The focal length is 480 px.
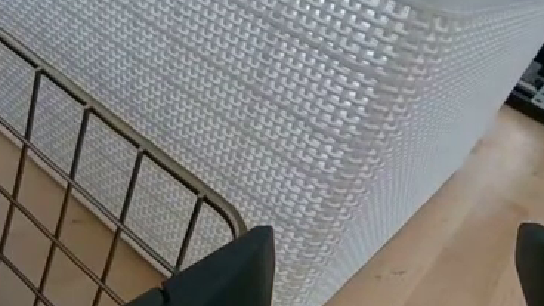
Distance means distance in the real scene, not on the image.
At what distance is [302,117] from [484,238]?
0.943 ft

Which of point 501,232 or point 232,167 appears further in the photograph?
point 501,232

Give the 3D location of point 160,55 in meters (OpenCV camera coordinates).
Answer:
(-0.045, -0.040, 0.207)

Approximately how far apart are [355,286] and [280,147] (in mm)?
162

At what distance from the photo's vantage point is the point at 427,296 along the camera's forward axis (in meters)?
0.315

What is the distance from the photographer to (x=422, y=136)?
207mm

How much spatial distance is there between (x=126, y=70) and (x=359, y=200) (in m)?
0.120

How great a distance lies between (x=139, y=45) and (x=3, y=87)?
14.4cm

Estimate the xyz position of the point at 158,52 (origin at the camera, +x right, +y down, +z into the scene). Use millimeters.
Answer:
(-46, -41, 207)

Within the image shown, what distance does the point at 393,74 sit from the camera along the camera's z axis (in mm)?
148

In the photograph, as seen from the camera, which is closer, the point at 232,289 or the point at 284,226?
the point at 232,289

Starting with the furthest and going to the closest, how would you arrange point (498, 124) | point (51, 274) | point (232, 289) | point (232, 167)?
point (498, 124), point (51, 274), point (232, 167), point (232, 289)

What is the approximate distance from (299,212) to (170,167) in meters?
0.056

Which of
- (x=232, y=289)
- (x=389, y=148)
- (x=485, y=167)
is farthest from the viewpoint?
(x=485, y=167)

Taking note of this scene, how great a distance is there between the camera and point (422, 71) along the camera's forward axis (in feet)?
0.492

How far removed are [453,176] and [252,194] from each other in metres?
0.317

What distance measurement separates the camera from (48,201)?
1.011ft

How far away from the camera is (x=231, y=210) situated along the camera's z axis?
14.9 centimetres

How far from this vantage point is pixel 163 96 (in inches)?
8.51

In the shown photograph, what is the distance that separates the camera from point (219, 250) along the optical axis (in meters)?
0.093

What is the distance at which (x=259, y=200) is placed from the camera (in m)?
0.201

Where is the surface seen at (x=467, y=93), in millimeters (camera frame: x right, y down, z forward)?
(101, -31, 236)
